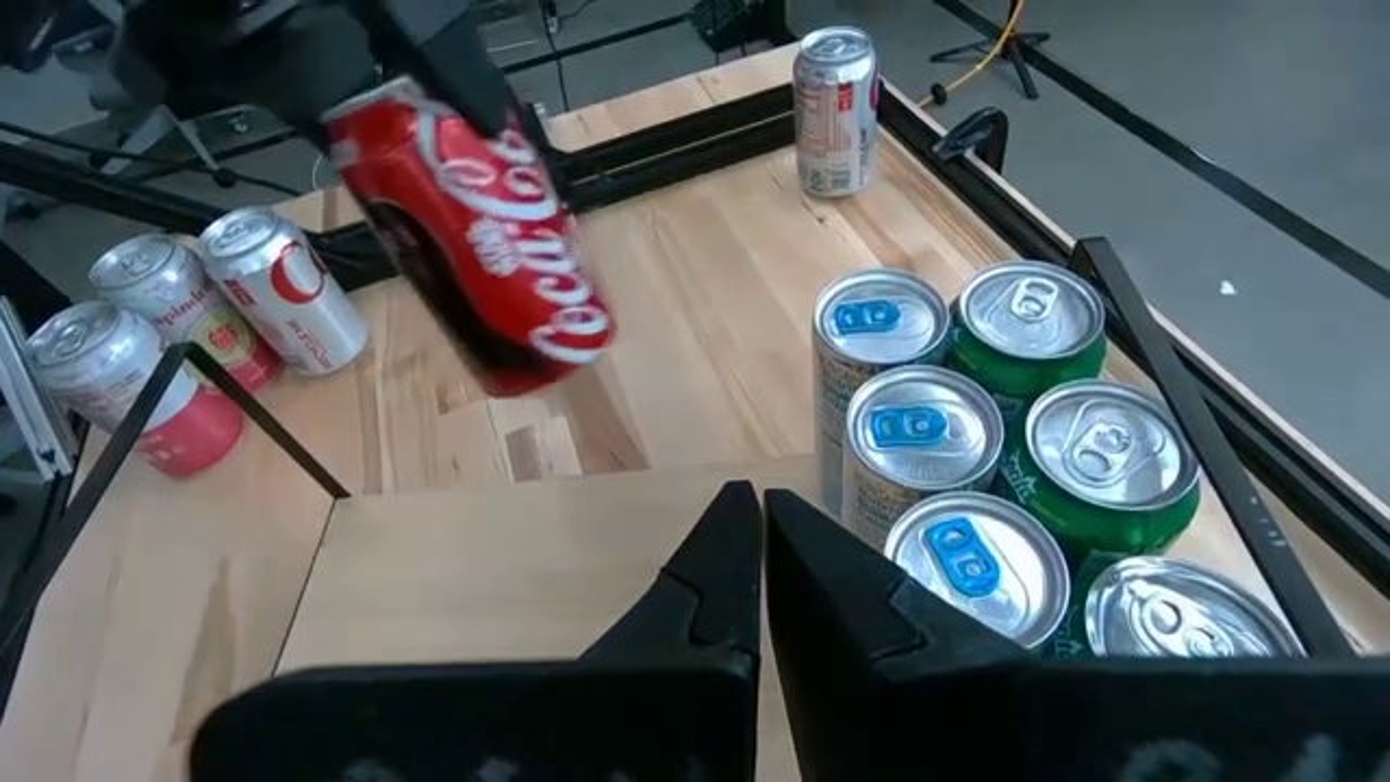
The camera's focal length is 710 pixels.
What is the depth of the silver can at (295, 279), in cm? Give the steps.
Physical size ≈ 6.5 cm
Endpoints: (250, 319), (321, 258)
Size in pixels = sqrt((321 - 250)^2 + (319 - 258)^2) = 94 px
Depth = focal length * physical size / size in pixels = 710 * 6.5 / 94 = 49.1 cm
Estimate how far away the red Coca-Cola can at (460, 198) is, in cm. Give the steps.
Physical size ≈ 11.6 cm
Endpoints: (388, 82), (569, 372)
Size in pixels = sqrt((569 - 388)^2 + (372 - 82)^2) = 342 px
Depth = focal length * physical size / size in pixels = 710 * 11.6 / 342 = 24.1 cm
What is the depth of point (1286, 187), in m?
1.825
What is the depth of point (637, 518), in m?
0.389
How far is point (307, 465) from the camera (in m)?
0.397
